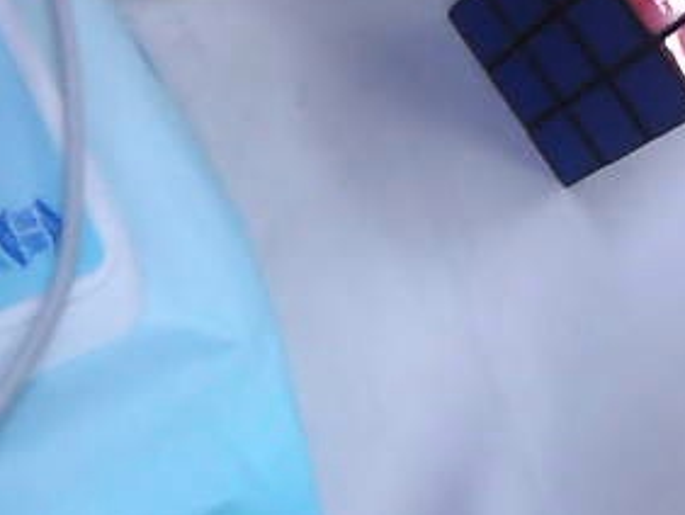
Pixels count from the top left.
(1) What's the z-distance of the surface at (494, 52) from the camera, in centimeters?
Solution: 28.9 cm
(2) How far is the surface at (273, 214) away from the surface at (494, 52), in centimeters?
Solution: 7.3 cm
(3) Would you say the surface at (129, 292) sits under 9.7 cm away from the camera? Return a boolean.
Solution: false
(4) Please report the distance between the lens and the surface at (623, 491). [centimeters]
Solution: 28.0 cm
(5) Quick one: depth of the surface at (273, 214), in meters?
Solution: 0.270 m
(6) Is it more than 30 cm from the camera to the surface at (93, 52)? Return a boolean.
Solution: false
